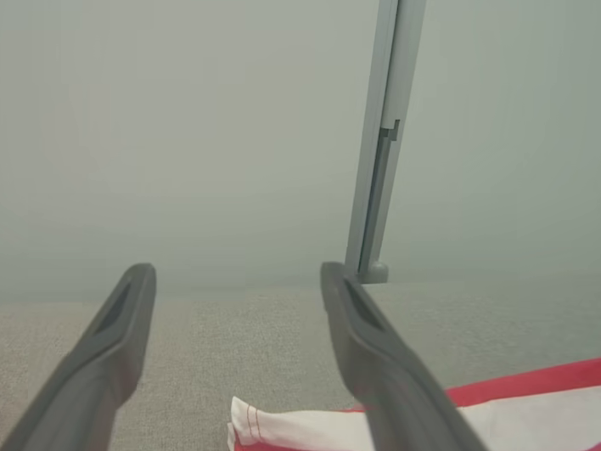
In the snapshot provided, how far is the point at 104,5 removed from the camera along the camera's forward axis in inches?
21.03

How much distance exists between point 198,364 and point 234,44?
1.521ft

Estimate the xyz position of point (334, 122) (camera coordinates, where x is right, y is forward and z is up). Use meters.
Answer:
(0.052, 0.684, 0.163)

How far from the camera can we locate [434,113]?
0.731 meters

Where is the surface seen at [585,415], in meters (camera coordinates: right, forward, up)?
(0.180, 0.278, -0.121)

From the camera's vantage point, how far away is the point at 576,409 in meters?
0.281

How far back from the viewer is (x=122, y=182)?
0.624m

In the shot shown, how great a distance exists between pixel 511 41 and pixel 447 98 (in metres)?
0.127

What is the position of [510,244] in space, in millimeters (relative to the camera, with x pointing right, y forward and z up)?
(410, 877, -38)

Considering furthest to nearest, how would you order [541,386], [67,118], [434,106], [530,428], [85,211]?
[434,106], [85,211], [67,118], [541,386], [530,428]

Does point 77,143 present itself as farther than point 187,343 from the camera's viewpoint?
Yes

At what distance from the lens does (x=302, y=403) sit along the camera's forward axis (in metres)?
0.290

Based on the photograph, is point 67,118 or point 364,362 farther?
point 67,118

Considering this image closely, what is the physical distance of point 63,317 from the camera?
14.88 inches

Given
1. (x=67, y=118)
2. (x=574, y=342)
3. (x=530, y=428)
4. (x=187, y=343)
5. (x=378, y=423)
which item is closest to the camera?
(x=378, y=423)

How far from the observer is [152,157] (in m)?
0.624

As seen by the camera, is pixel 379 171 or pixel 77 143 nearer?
pixel 77 143

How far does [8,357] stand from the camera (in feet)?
1.024

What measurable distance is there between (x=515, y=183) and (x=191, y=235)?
597 mm

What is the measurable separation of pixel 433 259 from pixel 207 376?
63.7 centimetres

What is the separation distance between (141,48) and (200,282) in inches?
15.01

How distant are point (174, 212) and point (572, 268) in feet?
2.700

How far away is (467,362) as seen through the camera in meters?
0.351
